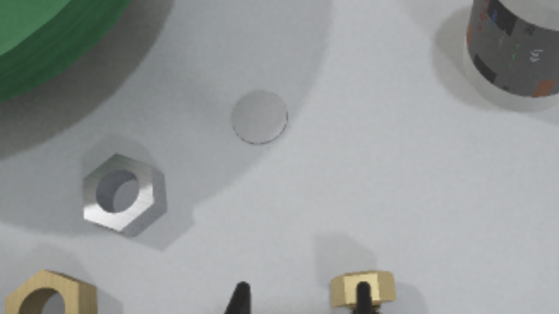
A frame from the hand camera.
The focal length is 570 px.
- In the tool frame, what's the up-or-down component of the offset to the coin from the tool axis?
- 0.022 meters up
- Is the bolt further left than the gripper is?
- no
- Please say distance from gripper finger tip until the nut located at <110, 182>.
- about 0.127 meters
- gripper to the coin: go left or go right?
- left
- How big is the gap between the gripper tips and the nut located at <33, 304>?
- about 0.135 meters
- Robot, how far forward along the approach axis is the coin from your fingertips?
- about 0.112 meters
